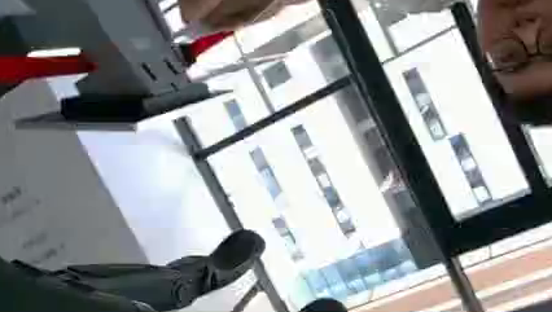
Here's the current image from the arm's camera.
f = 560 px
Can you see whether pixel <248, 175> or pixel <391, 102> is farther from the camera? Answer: pixel <248, 175>
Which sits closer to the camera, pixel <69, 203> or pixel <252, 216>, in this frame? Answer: pixel <69, 203>
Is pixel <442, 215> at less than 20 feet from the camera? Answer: yes
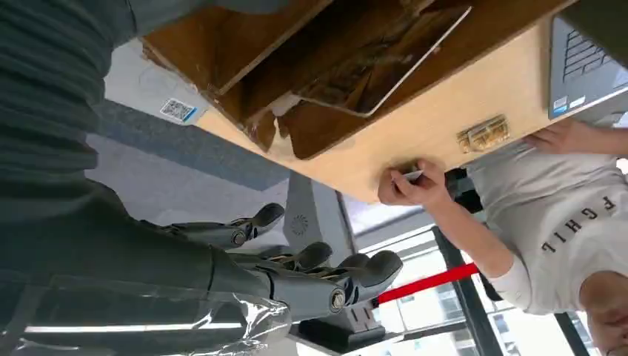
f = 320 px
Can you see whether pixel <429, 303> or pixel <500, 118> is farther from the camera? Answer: pixel <429, 303>
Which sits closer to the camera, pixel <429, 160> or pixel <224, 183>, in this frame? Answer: pixel <429, 160>
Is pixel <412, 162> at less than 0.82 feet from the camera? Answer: no
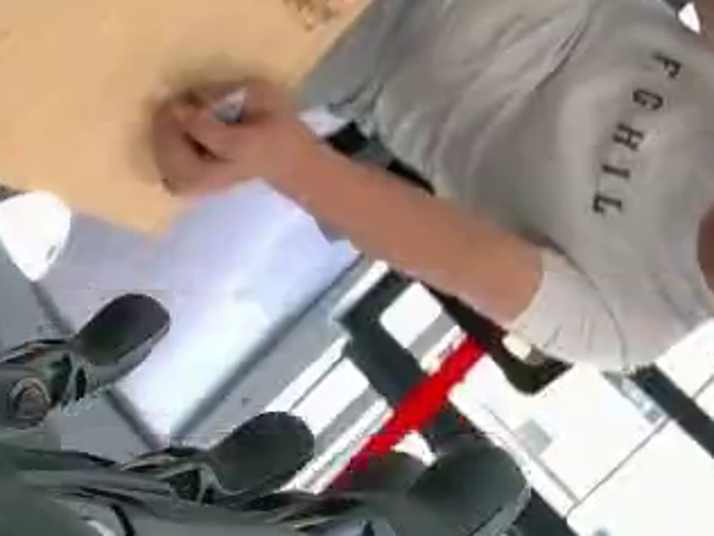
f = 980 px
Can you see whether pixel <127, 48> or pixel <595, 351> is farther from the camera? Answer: pixel <595, 351>
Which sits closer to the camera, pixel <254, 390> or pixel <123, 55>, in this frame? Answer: pixel <123, 55>
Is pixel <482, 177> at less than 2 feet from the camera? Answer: no
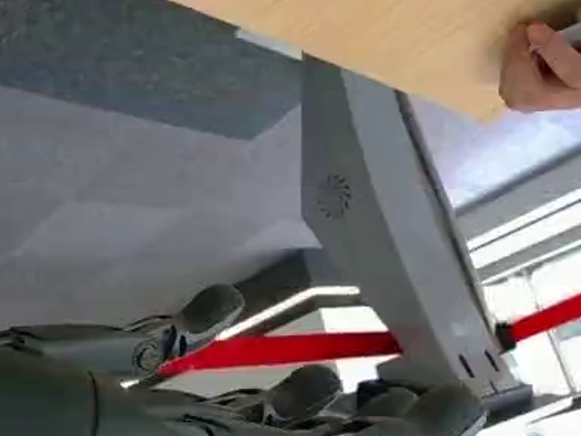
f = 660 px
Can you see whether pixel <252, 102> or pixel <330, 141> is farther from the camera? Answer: pixel <252, 102>
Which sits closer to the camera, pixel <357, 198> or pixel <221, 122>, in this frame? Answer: pixel <357, 198>
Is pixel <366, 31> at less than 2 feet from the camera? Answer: yes
